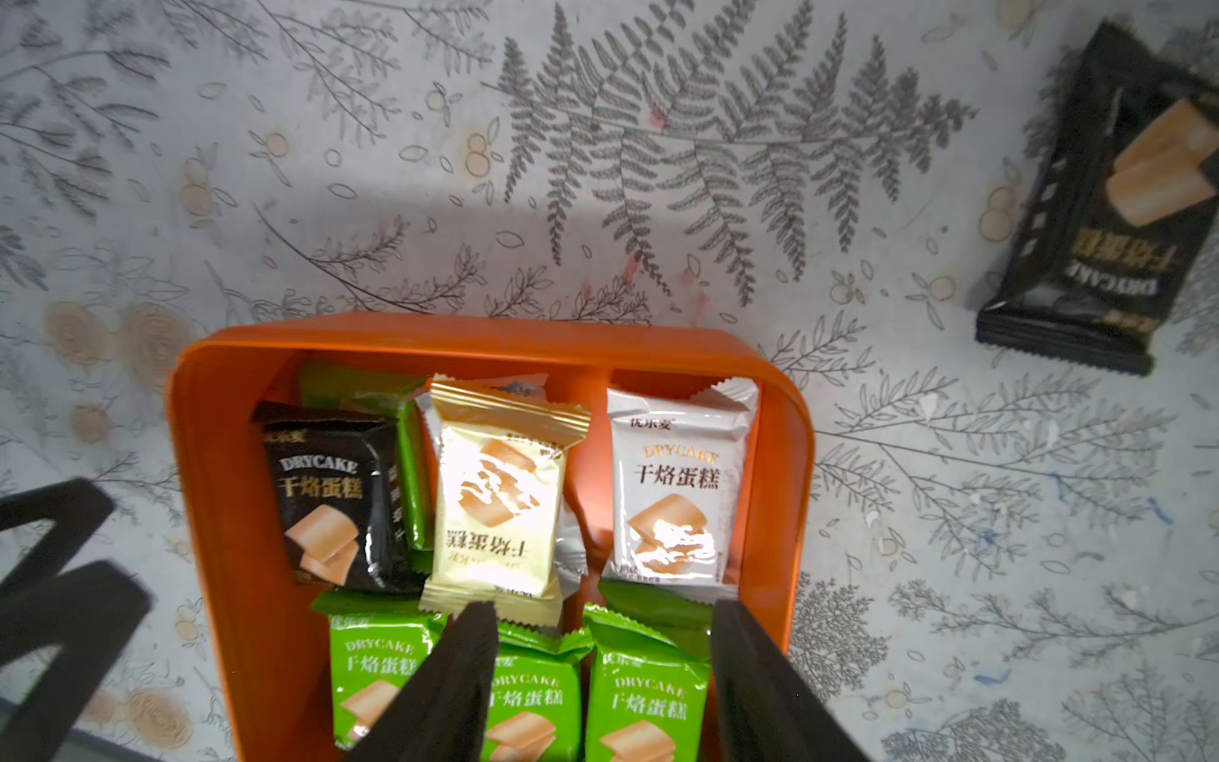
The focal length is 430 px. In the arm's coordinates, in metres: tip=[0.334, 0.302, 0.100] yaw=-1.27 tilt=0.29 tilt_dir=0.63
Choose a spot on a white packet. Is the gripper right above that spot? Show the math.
White packet: at (679, 440)
Spot straight below the gripper: (622, 493)
Error right in the image ≈ 0.019 m
Error up in the image ≈ 0.021 m
Image right, in the arm's axes = (cos(yaw), sin(yaw)) = (cos(-1.27), sin(-1.27)) = (0.296, -0.955)
Image up, in the arm's axes = (-sin(yaw), cos(yaw)) = (0.955, 0.296)
Move = error right × image right + error up × image up = 0.019 × (0.296, -0.955) + 0.021 × (0.955, 0.296) = (0.026, -0.012) m
Target = tip + move = (0.334, 0.302) + (0.026, -0.012) = (0.360, 0.290) m
Distance to move = √(0.026² + (-0.012)²) = 0.029 m
Lined up (within 0.02 m)? 0.029 ≥ 0.02, so no
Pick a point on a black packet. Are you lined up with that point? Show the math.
Black packet: at (332, 451)
Spot straight below the gripper: (622, 493)
Error right in the image ≈ -0.102 m
Error up in the image ≈ 0.017 m
Image right, in the arm's axes = (cos(yaw), sin(yaw)) = (cos(-1.27), sin(-1.27)) = (0.296, -0.955)
Image up, in the arm's axes = (-sin(yaw), cos(yaw)) = (0.955, 0.296)
Move = error right × image right + error up × image up = -0.102 × (0.296, -0.955) + 0.017 × (0.955, 0.296) = (-0.014, 0.102) m
Target = tip + move = (0.334, 0.302) + (-0.014, 0.102) = (0.320, 0.404) m
Distance to move = √((-0.014)² + 0.102²) = 0.103 m
Lined up (within 0.02 m)? 0.103 ≥ 0.02, so no
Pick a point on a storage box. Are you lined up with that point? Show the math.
Storage box: at (239, 369)
Spot straight below the gripper: (622, 493)
Error right in the image ≈ -0.127 m
Error up in the image ≈ 0.044 m
Image right, in the arm's axes = (cos(yaw), sin(yaw)) = (cos(-1.27), sin(-1.27)) = (0.296, -0.955)
Image up, in the arm's axes = (-sin(yaw), cos(yaw)) = (0.955, 0.296)
Move = error right × image right + error up × image up = -0.127 × (0.296, -0.955) + 0.044 × (0.955, 0.296) = (0.004, 0.134) m
Target = tip + move = (0.334, 0.302) + (0.004, 0.134) = (0.338, 0.436) m
Distance to move = √(0.004² + 0.134²) = 0.134 m
Lined up (within 0.02 m)? 0.134 ≥ 0.02, so no
